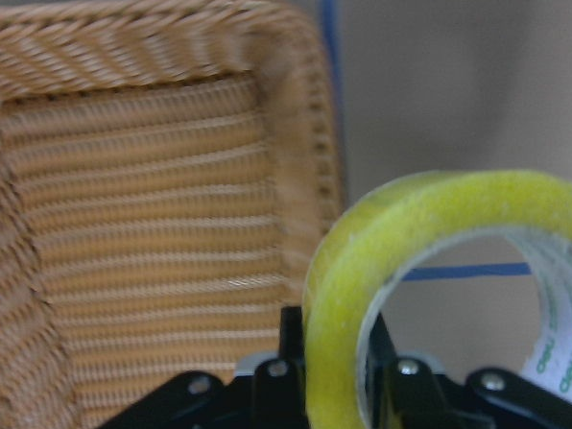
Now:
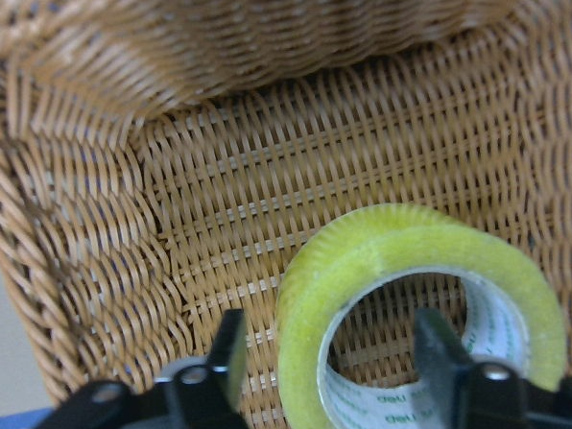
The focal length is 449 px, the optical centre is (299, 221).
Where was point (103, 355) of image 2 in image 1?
out of view
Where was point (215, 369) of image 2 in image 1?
on the gripper
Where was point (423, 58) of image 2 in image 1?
[198, 89]
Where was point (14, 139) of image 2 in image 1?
out of view
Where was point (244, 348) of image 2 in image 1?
on the gripper
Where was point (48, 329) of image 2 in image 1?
out of view
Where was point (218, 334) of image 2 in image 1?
on the gripper
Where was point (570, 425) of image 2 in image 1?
on the gripper
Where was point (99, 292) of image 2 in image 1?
out of view
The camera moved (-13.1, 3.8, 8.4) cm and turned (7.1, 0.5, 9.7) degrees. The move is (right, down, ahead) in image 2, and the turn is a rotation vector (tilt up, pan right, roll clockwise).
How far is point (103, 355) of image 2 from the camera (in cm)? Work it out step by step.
In image 1: out of view, so can't triangulate
Depth by eye ≈ 18.3 cm
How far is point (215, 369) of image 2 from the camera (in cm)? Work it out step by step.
In image 1: it moves with the camera, so can't triangulate
Depth by eye ≈ 11.3 cm
